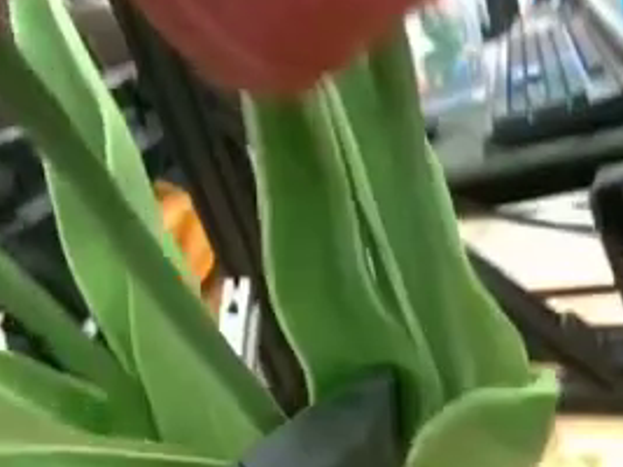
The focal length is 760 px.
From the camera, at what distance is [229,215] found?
48.7cm

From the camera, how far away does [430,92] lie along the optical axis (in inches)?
36.45

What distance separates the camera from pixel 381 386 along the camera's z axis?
0.094m

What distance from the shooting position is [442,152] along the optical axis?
75.6 centimetres
